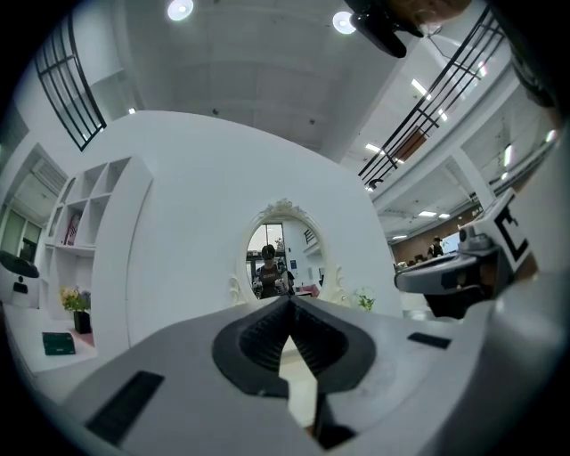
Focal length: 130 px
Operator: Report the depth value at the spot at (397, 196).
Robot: About 88.5in
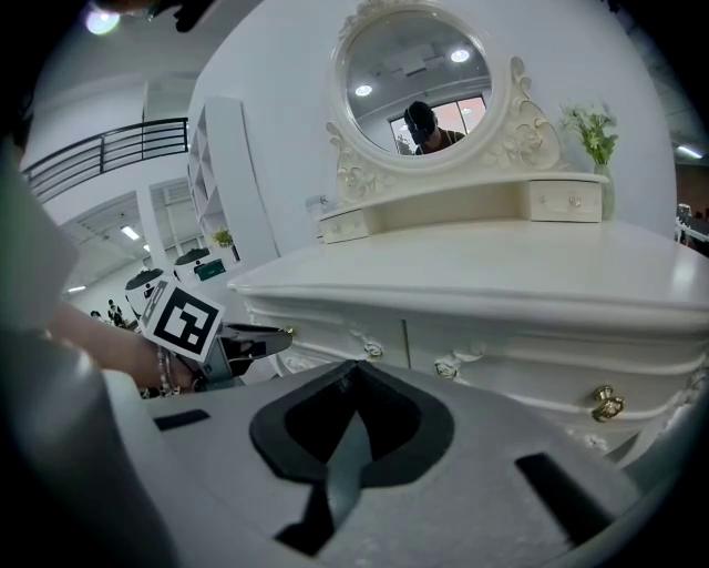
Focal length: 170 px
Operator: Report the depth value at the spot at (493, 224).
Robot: About 10.4in
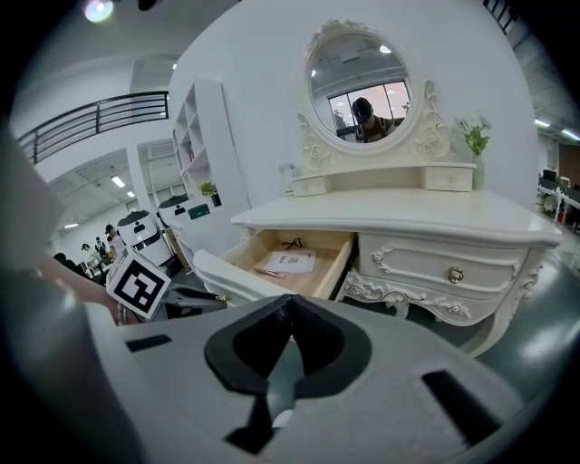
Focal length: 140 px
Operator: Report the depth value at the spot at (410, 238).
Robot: About 7.9in
